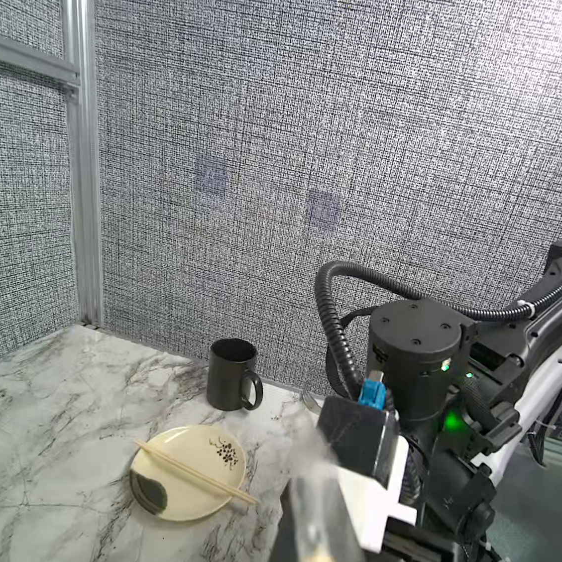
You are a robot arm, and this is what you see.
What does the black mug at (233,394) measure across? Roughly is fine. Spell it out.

Eight centimetres.

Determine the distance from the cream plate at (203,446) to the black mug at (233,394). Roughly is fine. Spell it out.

Ten centimetres.

